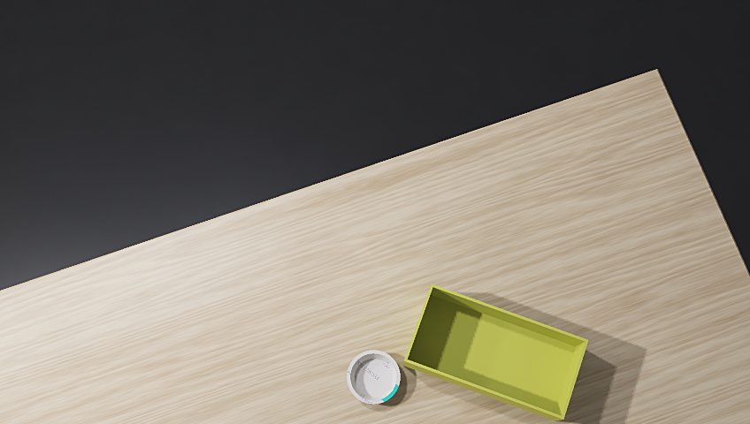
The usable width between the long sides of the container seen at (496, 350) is 2.8 inches.
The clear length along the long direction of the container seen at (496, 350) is 5.8 inches.
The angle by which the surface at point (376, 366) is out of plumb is 90°.
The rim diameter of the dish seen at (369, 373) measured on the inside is 1.7 inches.
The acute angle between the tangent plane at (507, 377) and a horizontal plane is 0°.
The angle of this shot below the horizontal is 76°.
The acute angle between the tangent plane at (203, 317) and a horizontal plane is 0°.
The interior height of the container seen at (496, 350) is 1.8 inches.
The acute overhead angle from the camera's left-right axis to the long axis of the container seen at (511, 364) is 20°.
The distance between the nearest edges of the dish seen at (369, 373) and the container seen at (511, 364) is 0.2 inches.
